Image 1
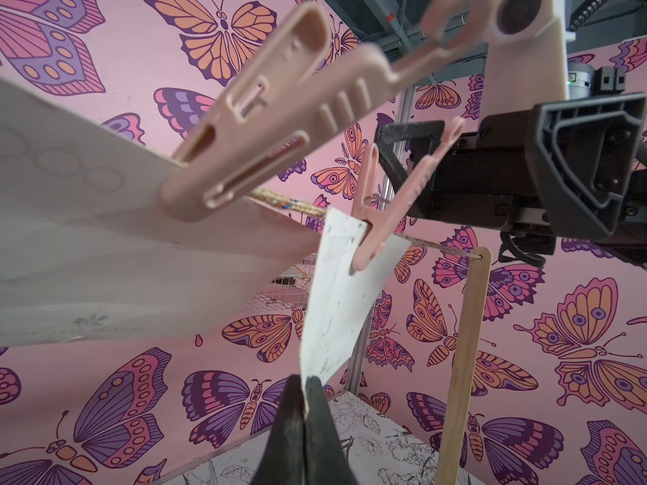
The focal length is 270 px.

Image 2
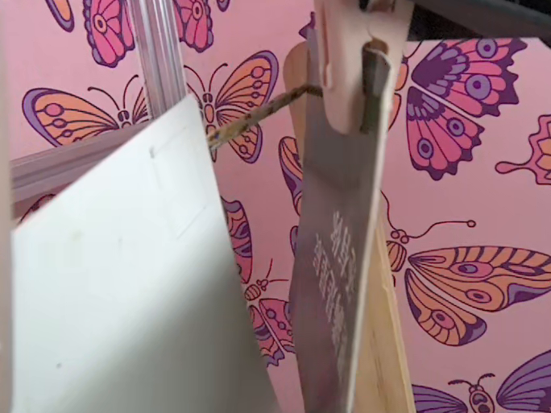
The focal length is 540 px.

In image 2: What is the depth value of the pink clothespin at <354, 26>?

~12 centimeters.

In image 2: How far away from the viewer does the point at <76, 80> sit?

~58 centimeters.

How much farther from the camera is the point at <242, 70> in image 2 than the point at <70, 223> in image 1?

57 centimeters.

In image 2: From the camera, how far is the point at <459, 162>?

~53 centimeters.

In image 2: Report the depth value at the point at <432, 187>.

~56 centimeters.

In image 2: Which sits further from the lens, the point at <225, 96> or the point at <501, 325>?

The point at <225, 96>.

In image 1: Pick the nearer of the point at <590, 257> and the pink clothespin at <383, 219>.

The pink clothespin at <383, 219>.

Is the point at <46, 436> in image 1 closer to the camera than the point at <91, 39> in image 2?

Yes.

